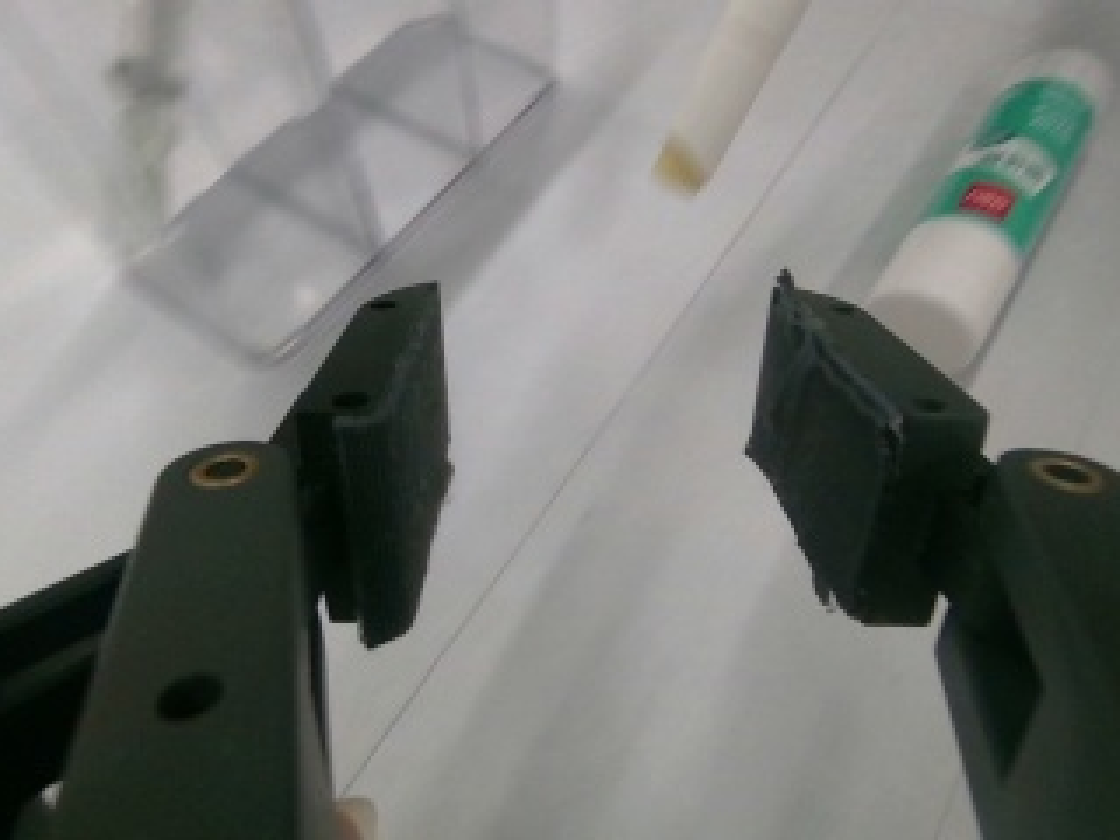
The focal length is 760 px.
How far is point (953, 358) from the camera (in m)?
0.164
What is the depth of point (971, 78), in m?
0.225
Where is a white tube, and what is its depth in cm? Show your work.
Position in the image: (943, 292)
Endpoints: (948, 174), (1045, 229)
Size in pixels = √((1045 - 948)² + (229 - 174)²) = 112 px
Physical size ≈ 2.5 cm
Depth = focal length · physical size / size in pixels = 760 · 2.5 / 112 = 17.0 cm
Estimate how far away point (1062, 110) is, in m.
0.182
